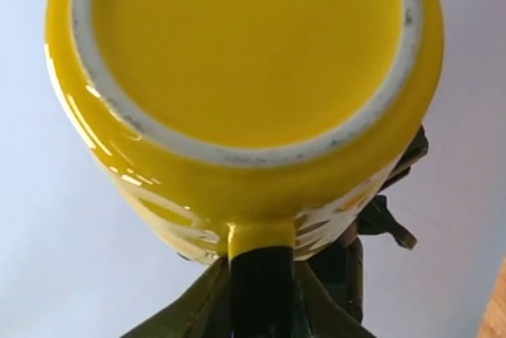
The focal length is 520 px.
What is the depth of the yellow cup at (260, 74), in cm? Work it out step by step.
Physical size ~ 7.5 cm
Edge pixels: (51, 74), (439, 74)
Size in the image = 439 - 51 = 388 px
Depth = focal length * physical size / size in the image = 520 * 7.5 / 388 = 10.1 cm
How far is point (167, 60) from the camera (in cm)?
9.7
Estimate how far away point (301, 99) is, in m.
0.098
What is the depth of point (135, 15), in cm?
9.9
